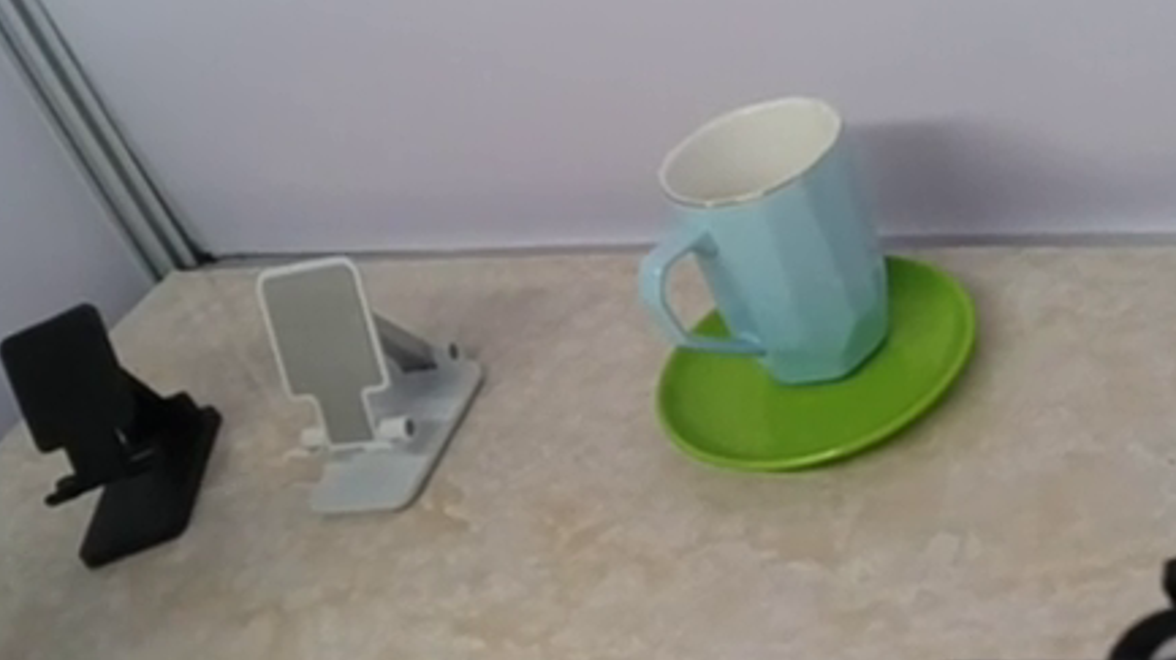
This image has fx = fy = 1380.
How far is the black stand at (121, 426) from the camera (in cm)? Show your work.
Actual size ≈ 13.6 cm
Opposite edges: (76, 307), (164, 541)
Size in pixels = √((164 − 76)² + (541 − 307)²) = 250 px
Distance = focal length × actual size / size in pixels = 1380 × 13.6 / 250 = 75.1 cm
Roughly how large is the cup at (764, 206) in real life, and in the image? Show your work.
Actual size ≈ 11.7 cm
Opposite edges: (764, 104), (764, 365)
Size in pixels = 365 − 104 = 261 px
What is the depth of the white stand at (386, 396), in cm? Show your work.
Actual size ≈ 11.6 cm
Opposite edges: (354, 268), (412, 497)
Size in pixels = √((412 − 354)² + (497 − 268)²) = 236 px
Distance = focal length × actual size / size in pixels = 1380 × 11.6 / 236 = 67.8 cm
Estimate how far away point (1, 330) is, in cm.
93.6
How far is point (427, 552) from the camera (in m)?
0.640
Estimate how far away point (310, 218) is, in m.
0.960
